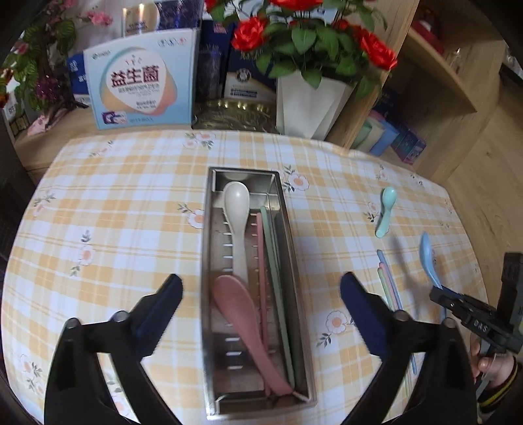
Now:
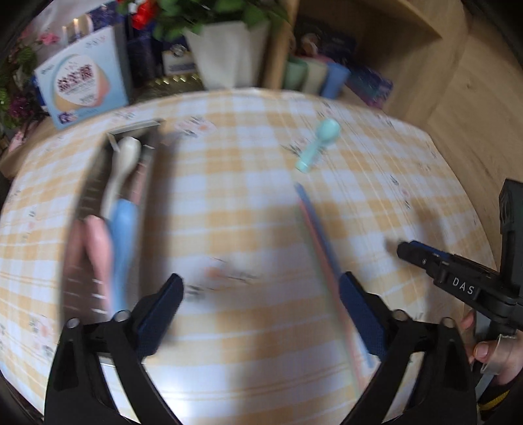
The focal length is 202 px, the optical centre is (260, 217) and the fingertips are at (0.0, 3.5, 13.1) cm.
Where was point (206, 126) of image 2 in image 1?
[301, 181]
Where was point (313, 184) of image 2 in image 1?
[385, 248]
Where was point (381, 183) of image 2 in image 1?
[421, 245]
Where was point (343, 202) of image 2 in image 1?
[401, 263]
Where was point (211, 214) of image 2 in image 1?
[328, 275]
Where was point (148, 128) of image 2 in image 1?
[254, 174]
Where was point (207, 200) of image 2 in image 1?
[322, 262]
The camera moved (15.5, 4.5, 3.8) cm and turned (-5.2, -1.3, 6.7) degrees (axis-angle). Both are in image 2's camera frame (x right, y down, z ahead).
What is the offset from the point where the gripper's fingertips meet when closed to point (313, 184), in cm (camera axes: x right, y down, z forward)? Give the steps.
Match in image 1: (385, 248)
Lens distortion: too large to triangulate
Estimated depth ≈ 25.3 cm
Right of the camera ≈ 6.9 cm
Down from the camera ≈ -4.3 cm
Offset = (right, down, depth) − fingertips = (6.9, -4.3, 25.3) − (0.0, 3.5, 13.1) = (6.9, -7.8, 12.2) cm
Between the fingers? no
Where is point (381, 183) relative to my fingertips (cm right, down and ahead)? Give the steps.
Match in image 1: (421, 245)
Lens distortion: too large to triangulate
Estimated depth ≈ 28.0 cm
Right of the camera ≈ 19.6 cm
Down from the camera ≈ -5.5 cm
Offset = (right, down, depth) − fingertips = (19.6, -5.5, 28.0) − (0.0, 3.5, 13.1) = (19.6, -9.0, 14.9) cm
Between the fingers? no
